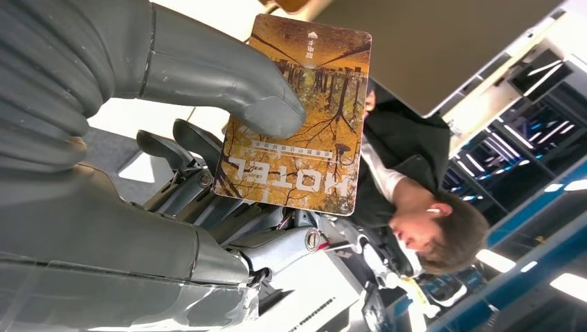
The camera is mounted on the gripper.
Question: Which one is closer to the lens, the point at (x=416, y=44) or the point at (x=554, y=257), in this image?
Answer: the point at (x=416, y=44)

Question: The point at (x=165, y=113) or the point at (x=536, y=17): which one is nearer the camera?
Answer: the point at (x=536, y=17)

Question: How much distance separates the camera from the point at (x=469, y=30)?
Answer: 30.4 centimeters

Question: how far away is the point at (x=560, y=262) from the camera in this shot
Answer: 285.8 centimeters

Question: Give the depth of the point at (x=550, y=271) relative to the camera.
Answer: 284.4 centimeters

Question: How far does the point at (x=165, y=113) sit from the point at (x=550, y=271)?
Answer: 376.4 centimeters

